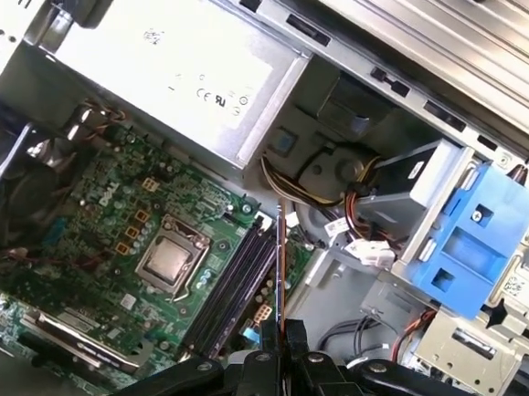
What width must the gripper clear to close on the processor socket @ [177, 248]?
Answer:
The processor socket @ [177, 248]: about 4.8 cm.
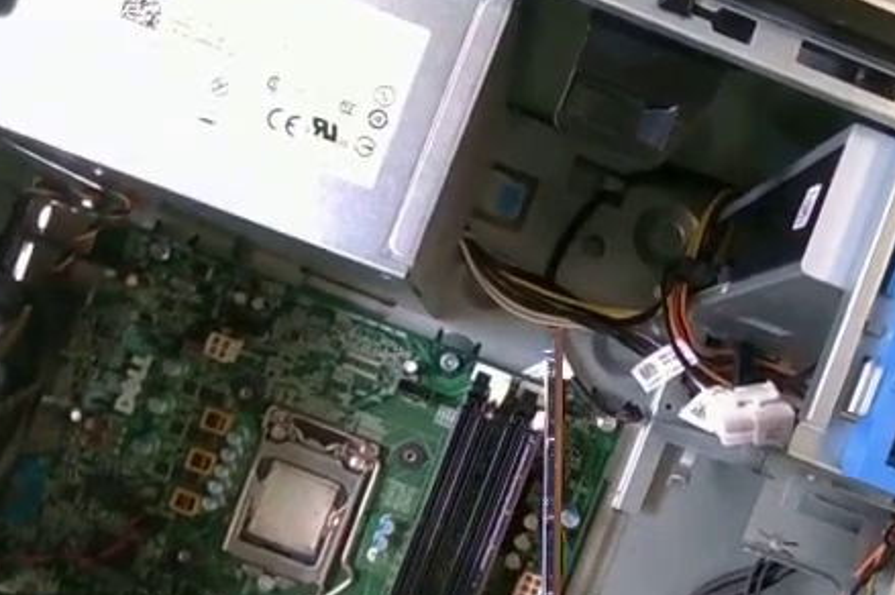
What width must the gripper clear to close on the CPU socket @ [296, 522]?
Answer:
The CPU socket @ [296, 522]: about 5.1 cm.
